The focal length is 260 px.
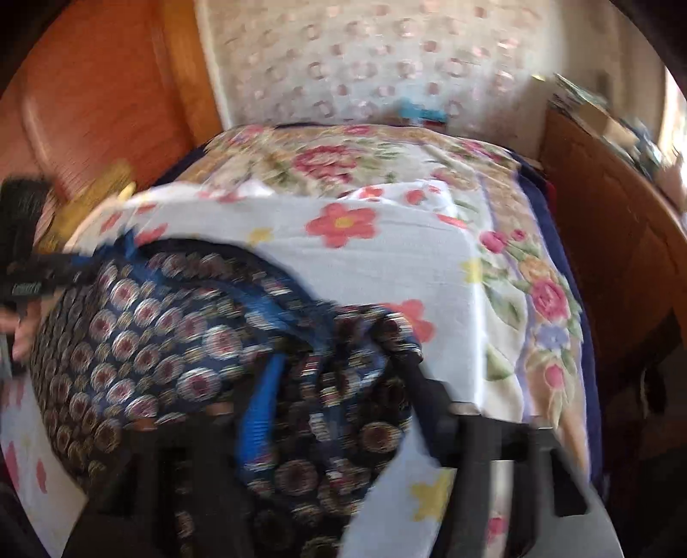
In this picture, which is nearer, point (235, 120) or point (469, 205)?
point (469, 205)

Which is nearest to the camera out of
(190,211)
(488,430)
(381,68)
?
(488,430)

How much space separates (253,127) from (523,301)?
1375 millimetres

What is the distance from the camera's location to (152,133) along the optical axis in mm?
758

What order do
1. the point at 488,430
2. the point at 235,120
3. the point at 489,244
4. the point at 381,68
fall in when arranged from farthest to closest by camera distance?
1. the point at 235,120
2. the point at 381,68
3. the point at 489,244
4. the point at 488,430

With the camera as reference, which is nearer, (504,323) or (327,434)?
(327,434)

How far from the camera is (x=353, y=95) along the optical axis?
56.63 inches

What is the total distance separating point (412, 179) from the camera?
73.2 cm

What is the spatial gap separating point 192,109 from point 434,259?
55.30 inches

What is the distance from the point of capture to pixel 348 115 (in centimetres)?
156.6

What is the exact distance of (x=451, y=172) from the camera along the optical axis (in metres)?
0.756

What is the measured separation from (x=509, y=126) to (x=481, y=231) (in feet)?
4.570

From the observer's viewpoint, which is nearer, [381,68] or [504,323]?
[504,323]

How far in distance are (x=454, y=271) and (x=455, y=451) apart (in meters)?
0.133

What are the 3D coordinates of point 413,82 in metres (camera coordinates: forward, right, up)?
(1.256, 0.447, 1.332)

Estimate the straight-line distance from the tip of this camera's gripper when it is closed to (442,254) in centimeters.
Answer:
10.8

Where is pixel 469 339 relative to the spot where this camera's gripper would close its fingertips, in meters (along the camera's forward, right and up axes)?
(0.009, 0.072, 0.008)

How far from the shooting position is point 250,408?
7.3cm

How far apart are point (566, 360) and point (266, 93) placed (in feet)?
7.305

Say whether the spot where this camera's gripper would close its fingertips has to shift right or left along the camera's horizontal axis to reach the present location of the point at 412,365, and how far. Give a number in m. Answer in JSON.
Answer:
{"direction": "right", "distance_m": 0.024}

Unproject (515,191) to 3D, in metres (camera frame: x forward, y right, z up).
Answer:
(0.684, 0.559, 0.324)

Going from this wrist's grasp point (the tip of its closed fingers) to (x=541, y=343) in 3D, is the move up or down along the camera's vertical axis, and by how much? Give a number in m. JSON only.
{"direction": "down", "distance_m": 0.062}

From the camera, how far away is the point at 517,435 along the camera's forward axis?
58mm

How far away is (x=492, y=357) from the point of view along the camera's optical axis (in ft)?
1.282

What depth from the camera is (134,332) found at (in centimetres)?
13.7

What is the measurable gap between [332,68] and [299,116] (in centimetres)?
46.5

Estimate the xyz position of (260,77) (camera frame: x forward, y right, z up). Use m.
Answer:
(1.407, -0.613, 1.581)
